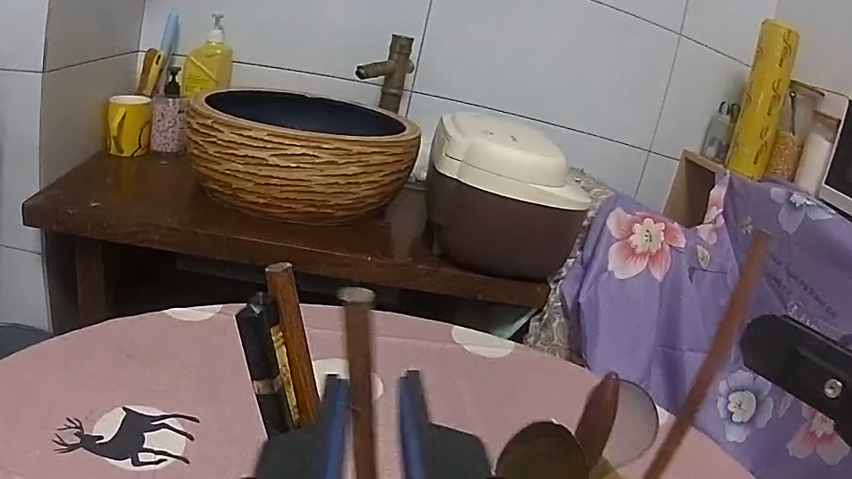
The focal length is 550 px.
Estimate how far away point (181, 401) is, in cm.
40.9
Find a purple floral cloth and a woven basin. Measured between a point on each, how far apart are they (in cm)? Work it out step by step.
Purple floral cloth: pixel (647, 288), depth ≈ 74.5 cm
Woven basin: pixel (269, 150), depth ≈ 71.4 cm
Gap across the image ≈ 57.7 cm
Depth gap = 74.5 - 71.4 = 3.1 cm
Straight-line distance = √(gap across the image² + depth gap²) = √(57.7² + 3.1²) = 57.8 cm
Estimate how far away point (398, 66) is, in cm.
100.7
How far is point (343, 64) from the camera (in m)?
1.081
